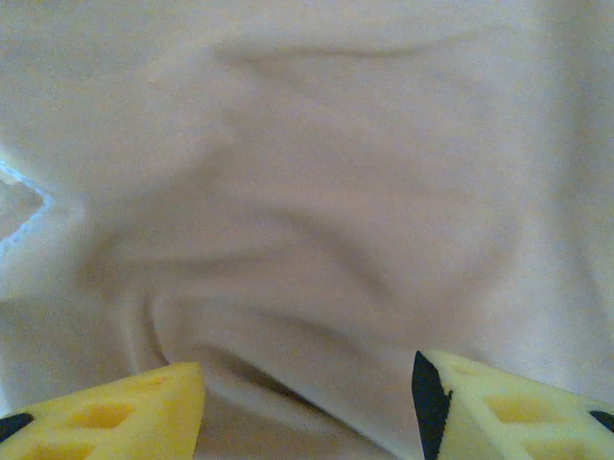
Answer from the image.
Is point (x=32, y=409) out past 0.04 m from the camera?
yep
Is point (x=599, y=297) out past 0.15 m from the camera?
nope
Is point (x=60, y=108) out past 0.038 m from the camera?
yep
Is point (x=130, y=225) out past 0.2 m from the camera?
nope
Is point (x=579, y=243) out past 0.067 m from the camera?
yep
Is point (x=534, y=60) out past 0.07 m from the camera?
yep
